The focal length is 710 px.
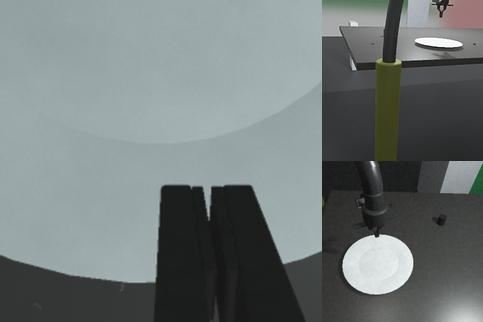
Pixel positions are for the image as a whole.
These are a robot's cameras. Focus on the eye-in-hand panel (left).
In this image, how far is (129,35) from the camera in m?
0.235

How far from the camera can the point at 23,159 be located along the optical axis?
0.254 m

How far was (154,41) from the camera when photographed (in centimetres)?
23.6

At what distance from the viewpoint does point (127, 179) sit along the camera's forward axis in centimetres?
26.2

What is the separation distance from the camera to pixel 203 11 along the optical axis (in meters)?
0.231

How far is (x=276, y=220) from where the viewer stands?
26.7 centimetres
